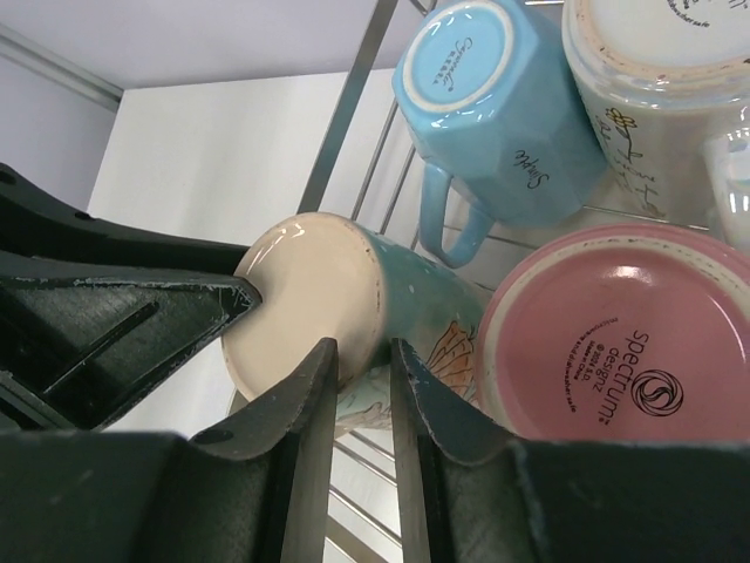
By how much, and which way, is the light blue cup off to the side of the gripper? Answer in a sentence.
That's 4.4 cm to the right.
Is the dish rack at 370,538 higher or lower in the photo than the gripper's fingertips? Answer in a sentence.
The dish rack at 370,538 is lower in the photo.
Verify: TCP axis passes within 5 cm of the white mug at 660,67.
no
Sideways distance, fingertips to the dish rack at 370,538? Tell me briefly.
Probably 0.1 cm to the right.
